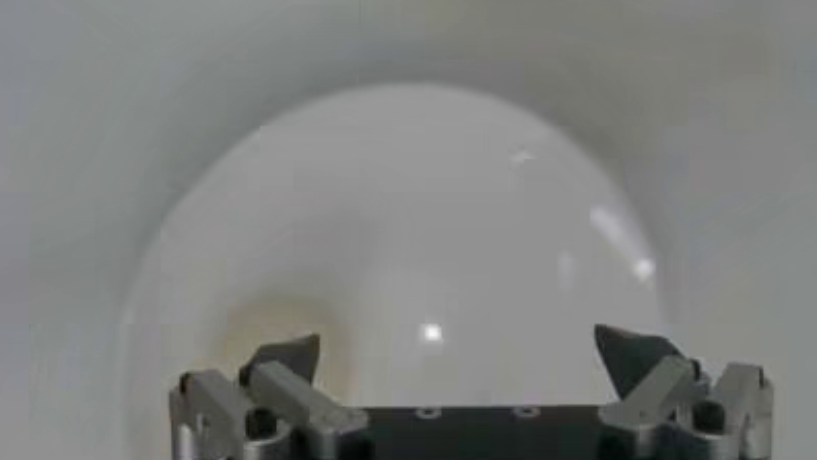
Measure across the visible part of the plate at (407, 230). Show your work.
True size ≈ 28.4 cm
Edge pixels: (133, 309), (630, 217)
Apparent size = √((630 − 133)² + (309 − 217)²) = 505 px
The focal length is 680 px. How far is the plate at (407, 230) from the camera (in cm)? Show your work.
Distance from the camera = focal length × true size / apparent size = 680 × 28.4 / 505 = 38.2 cm
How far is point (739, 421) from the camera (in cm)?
15.1
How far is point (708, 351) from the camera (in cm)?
45.3
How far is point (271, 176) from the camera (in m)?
0.36
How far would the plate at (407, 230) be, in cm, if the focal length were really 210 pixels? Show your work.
Distance from the camera = focal length × true size / apparent size = 210 × 28.4 / 505 = 11.8 cm
